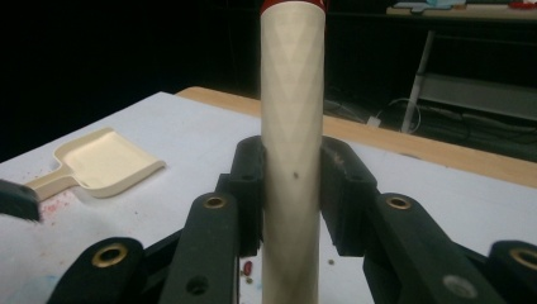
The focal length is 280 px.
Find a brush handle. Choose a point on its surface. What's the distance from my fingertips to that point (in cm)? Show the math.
Where the fingertips would meet: pixel (289, 173), depth ≈ 11.2 cm
Brush handle: pixel (291, 146), depth ≈ 9.3 cm
Forward = object depth - fingertip depth = 9.3 - 11.2 = -1.9 cm
Right of the fingertips ≈ -0.1 cm
Down from the fingertips ≈ -1.0 cm
Distance = √(forward² + right² + down²) = √((-1.9)² + (-0.1)² + (-1.0)²) = 2.1 cm
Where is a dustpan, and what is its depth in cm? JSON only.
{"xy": [104, 157], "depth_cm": 43.2}
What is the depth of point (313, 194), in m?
0.096
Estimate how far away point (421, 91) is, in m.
1.527
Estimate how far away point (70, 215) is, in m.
0.334
